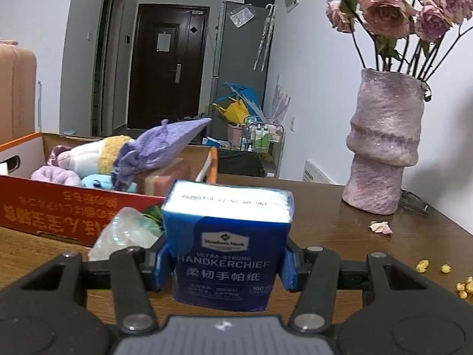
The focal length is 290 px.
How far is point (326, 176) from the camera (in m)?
1.219
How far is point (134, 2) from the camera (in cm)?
401.9
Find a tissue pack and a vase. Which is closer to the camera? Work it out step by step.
Tissue pack: pixel (227, 235), depth ≈ 10.8 cm
Vase: pixel (384, 137), depth ≈ 41.7 cm
Compare the depths: 10.8 < 41.7
Closer: tissue pack
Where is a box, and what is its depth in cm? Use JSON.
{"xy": [13, 201], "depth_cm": 26.2}
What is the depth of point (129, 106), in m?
4.648
